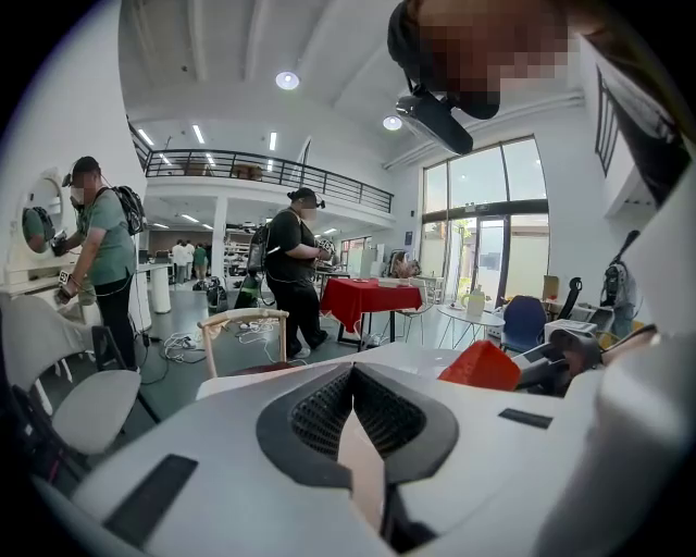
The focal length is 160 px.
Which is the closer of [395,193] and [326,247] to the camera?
[326,247]

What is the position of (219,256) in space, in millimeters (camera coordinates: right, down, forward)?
(-3003, -589, 3182)

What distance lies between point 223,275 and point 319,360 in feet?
11.122

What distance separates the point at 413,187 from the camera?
15.585 feet

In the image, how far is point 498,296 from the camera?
9.894ft

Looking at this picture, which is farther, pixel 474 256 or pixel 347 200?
pixel 347 200

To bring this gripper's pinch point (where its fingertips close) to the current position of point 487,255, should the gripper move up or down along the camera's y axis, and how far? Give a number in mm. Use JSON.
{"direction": "up", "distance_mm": 700}

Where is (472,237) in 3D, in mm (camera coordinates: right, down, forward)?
(3169, -1155, 3675)

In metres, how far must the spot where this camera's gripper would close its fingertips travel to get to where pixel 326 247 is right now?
1.255

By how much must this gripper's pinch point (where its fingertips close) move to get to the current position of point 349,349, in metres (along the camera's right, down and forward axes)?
(-0.020, 0.677, 1.596)

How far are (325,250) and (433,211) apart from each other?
15.073ft

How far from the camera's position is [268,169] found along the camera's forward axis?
3.840 metres

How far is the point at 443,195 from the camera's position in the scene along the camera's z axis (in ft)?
13.793

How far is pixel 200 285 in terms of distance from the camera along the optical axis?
11.586 feet

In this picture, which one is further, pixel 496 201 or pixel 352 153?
pixel 352 153

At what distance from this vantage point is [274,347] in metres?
1.538

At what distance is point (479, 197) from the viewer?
3339 millimetres

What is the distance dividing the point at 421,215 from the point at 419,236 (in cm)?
67.9

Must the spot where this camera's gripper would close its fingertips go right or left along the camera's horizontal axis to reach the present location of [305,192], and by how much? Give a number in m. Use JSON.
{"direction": "left", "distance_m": 0.390}

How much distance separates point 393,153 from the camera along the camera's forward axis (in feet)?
16.654

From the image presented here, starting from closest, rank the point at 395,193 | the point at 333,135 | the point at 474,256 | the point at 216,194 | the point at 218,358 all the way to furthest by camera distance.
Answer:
the point at 218,358 < the point at 216,194 < the point at 474,256 < the point at 333,135 < the point at 395,193

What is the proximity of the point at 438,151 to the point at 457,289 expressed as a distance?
4.114 metres

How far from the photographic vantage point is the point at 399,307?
1452 millimetres

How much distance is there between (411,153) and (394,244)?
3.030 m

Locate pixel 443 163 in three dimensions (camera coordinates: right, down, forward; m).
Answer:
(2.848, -3.654, 4.080)

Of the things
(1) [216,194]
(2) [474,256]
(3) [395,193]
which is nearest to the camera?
(1) [216,194]

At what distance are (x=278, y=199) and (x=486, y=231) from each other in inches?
204.77
